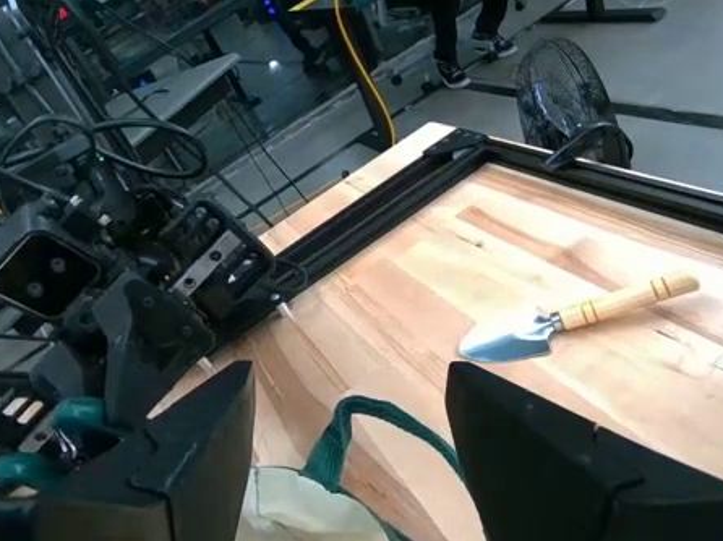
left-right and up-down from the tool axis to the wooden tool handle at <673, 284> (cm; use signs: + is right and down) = 25.3, 7.4
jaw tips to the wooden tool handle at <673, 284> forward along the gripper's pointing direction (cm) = 26.0
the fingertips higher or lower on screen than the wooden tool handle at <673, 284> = lower
